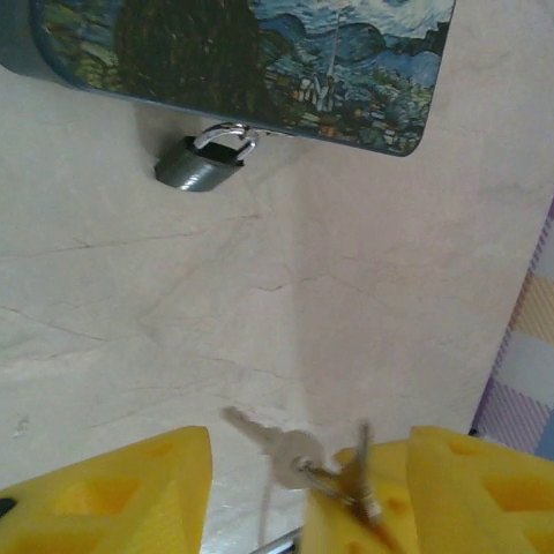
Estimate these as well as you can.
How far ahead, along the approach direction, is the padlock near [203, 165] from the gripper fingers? 136 mm
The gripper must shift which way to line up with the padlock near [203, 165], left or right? left
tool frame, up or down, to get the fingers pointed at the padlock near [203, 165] up
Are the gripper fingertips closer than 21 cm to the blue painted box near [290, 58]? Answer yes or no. yes
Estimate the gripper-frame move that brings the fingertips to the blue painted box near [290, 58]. left 6 mm; up 72 mm; forward 108 mm
